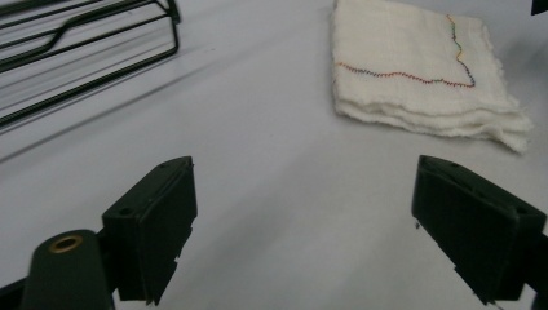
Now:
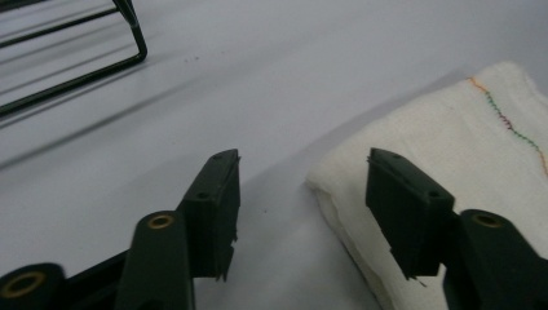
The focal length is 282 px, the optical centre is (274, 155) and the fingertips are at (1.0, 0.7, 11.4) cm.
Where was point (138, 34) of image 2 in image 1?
[176, 33]
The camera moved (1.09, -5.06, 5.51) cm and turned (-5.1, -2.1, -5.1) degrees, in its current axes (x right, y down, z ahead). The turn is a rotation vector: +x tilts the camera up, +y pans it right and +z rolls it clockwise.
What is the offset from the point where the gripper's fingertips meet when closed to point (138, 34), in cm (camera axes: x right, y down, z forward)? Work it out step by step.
Match in image 1: (176, 33)
Lens distortion: small
Corrected for the turn = (176, 33) rotated by (5.1, 2.1, 5.1) degrees = (196, -5)
Disparity in x = 196 - 138 = 58 px
Pixels from centre = 196 - 274 = -78 px
Depth = (focal length * move right - pixels from centre * move ahead) / disparity = (282 * 1.09 - (-78) * 5.51) / 58 = (307.38 - (-429.78)) / 58 = 737.16 / 58 = 12.7 cm
Right of the camera = (x - centre x) * depth / focal length = (138 - 274) * 12.7 / 282 = -6.1 cm
Down from the camera = (y - centre y) * depth / focal length = (34 - 155) * 12.7 / 282 = -5.4 cm
From the fingertips = (right, down, depth) - fingertips = (-6.1, -5.4, 12.7) - (1.0, 0.7, 11.4) = (-7.1, -6.1, 1.3) cm
Would the fingertips close on that exact spot? no
